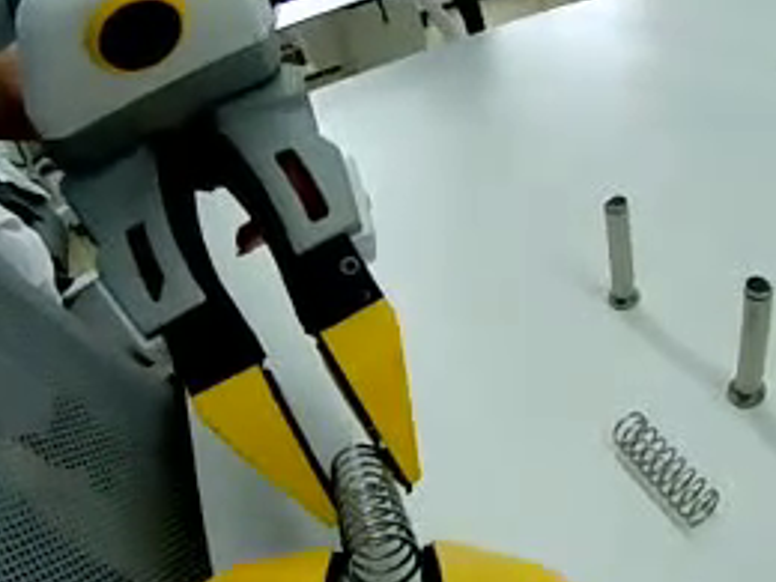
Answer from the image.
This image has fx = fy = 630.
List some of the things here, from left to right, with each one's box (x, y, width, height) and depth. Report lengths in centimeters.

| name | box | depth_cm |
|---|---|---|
| metal pin | [603, 194, 36, 116] | 27.5 |
| metal pin | [725, 275, 48, 134] | 22.4 |

